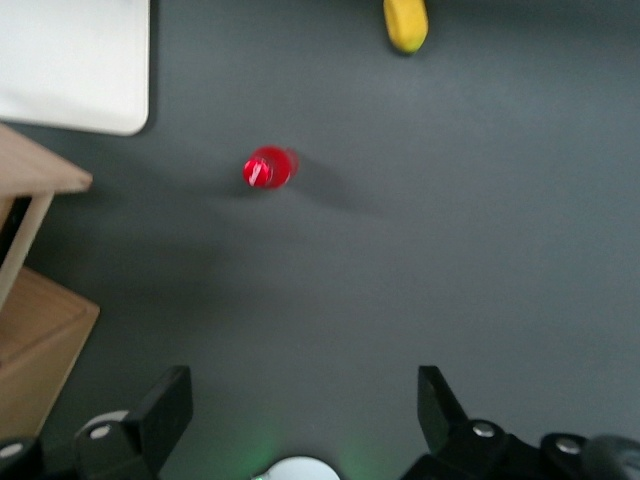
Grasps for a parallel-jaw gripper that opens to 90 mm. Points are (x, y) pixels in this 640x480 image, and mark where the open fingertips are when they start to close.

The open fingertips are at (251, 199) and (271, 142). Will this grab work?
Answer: Yes

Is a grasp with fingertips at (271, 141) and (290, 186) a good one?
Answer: No

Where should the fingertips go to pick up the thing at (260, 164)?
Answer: [[258, 147], [278, 191]]

